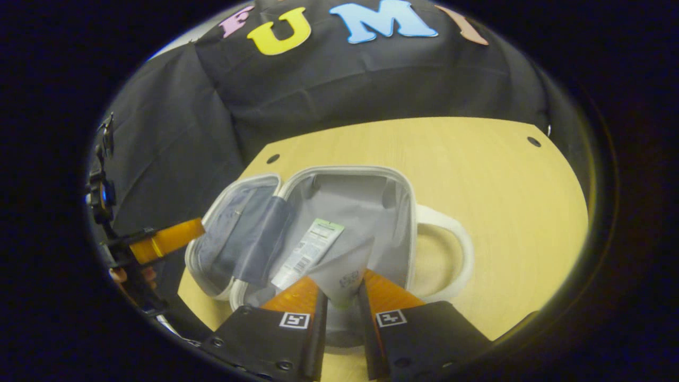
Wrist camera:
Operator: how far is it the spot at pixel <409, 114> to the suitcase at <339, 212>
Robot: I get 55.8 cm.
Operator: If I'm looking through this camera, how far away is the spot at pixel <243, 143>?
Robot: 88.5 cm, roughly.
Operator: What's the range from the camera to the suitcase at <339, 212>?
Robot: Depth: 28.7 cm.
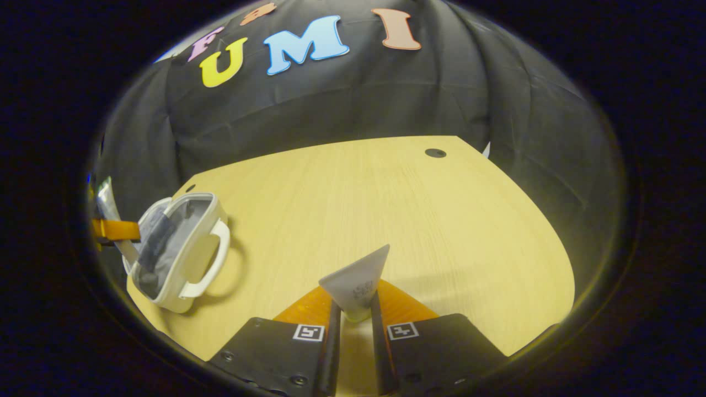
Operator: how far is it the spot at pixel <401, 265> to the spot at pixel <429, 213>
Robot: I get 11.0 cm.
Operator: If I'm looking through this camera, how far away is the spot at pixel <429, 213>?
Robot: 26.0 cm, roughly.
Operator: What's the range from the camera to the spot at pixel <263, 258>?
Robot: Depth: 22.9 cm.
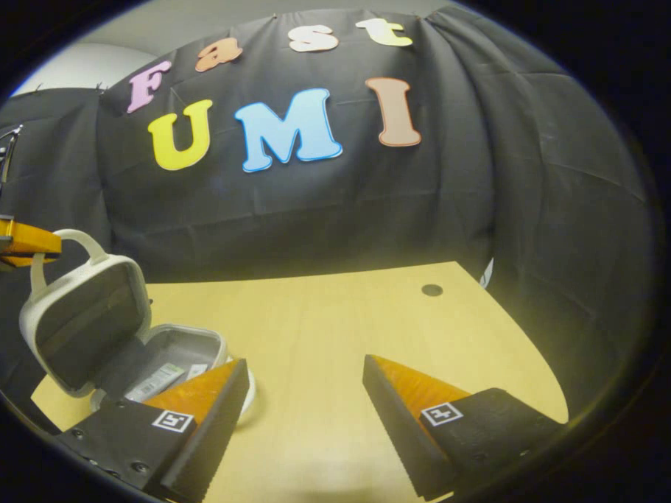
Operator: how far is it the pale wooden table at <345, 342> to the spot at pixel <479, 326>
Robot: I get 29.3 cm.
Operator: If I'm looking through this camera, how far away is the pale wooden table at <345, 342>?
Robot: 42.8 cm, roughly.
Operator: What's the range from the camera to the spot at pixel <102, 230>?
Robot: Depth: 70.6 cm.
